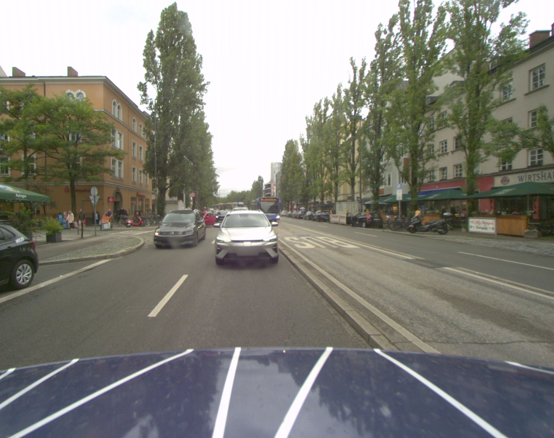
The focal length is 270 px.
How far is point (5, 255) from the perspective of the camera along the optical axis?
456 cm

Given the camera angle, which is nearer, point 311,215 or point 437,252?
point 437,252

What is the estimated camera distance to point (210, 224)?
2504 cm

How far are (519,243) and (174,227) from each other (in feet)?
51.9

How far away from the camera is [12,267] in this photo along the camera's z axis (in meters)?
4.70

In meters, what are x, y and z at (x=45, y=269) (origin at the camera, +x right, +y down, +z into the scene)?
(-6.93, 1.52, 7.19)

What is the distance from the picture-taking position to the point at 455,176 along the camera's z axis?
3140cm

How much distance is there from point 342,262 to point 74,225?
1159 inches

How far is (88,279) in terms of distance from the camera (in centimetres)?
638

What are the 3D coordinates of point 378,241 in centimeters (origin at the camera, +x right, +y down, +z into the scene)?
(505, 115, 1489)

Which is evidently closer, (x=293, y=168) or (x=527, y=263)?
(x=527, y=263)

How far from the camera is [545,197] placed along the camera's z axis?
19899mm

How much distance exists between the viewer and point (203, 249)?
37.1ft

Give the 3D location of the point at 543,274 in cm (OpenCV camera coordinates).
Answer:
(669, 140, 808)

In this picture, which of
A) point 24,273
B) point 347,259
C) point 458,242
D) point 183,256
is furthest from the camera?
point 458,242

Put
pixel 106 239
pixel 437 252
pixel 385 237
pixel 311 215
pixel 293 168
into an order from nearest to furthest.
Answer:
pixel 437 252
pixel 106 239
pixel 385 237
pixel 311 215
pixel 293 168

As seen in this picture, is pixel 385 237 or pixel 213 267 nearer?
pixel 213 267

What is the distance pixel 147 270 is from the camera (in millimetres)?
7453

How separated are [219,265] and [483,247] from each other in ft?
41.1

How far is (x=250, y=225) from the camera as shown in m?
9.42

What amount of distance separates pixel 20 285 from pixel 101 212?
2816 centimetres

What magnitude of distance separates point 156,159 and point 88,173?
809 cm

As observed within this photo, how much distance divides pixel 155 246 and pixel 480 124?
2139 cm
